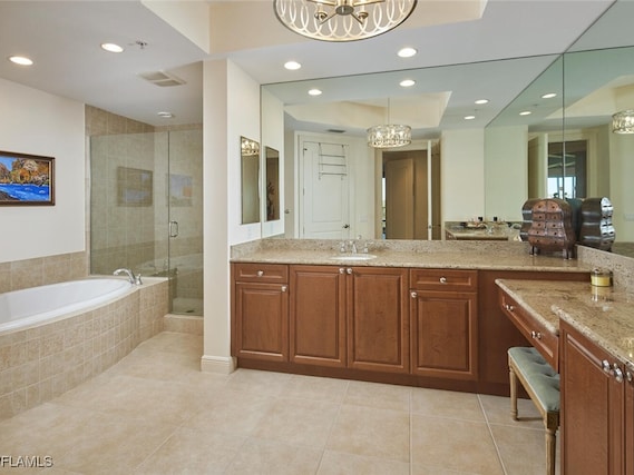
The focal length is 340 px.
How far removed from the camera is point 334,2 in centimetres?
141

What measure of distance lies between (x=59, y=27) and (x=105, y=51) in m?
0.34

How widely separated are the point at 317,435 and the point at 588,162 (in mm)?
2500

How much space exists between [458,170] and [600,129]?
1028mm

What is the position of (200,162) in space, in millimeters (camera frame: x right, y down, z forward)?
(-1379, -885, 4141)

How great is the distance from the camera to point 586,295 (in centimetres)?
166

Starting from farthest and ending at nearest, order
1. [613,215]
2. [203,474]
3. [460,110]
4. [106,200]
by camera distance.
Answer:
[106,200], [460,110], [613,215], [203,474]

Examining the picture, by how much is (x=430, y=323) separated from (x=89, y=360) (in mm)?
2579

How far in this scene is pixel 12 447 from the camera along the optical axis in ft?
6.31

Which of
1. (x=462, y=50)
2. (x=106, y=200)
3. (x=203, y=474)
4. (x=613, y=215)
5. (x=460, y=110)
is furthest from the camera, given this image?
(x=106, y=200)

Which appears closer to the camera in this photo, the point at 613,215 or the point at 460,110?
the point at 613,215

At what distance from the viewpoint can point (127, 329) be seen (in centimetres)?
320

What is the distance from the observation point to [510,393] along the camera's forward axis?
7.03 feet

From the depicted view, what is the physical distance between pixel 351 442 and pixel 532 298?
1237 mm

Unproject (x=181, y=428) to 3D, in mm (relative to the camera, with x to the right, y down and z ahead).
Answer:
(-798, 1131, 2068)

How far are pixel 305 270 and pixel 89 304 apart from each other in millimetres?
1751

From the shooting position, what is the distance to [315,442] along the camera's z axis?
1.92 meters

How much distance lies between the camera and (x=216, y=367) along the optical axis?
2.80m

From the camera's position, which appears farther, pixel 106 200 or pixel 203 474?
pixel 106 200

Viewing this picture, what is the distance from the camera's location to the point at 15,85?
3.17m

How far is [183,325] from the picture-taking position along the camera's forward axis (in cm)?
375

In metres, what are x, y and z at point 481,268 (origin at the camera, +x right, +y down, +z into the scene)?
(1.12, 0.21, 2.28)

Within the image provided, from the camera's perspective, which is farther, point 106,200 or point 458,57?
point 106,200
